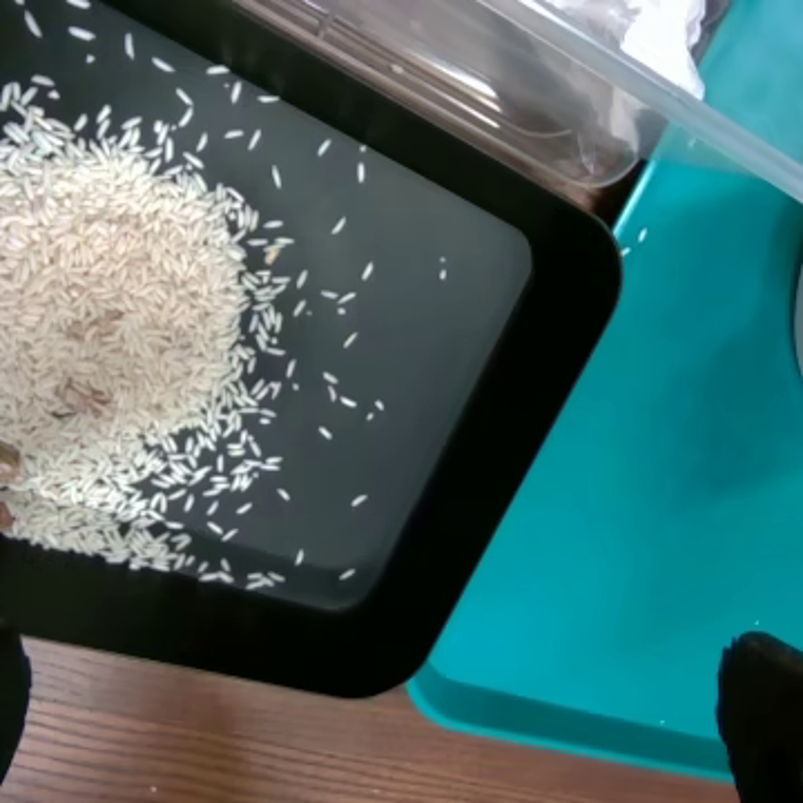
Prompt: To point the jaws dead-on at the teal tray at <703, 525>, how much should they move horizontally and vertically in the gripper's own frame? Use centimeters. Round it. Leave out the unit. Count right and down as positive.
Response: [15, 13]

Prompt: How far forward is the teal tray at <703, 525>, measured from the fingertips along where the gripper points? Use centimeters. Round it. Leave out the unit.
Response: 21

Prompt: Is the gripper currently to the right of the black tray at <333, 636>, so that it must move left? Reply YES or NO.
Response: YES

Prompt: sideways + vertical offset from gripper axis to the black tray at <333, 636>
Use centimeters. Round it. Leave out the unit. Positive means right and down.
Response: [-2, 14]

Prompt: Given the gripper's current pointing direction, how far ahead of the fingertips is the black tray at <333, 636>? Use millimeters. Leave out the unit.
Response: 146

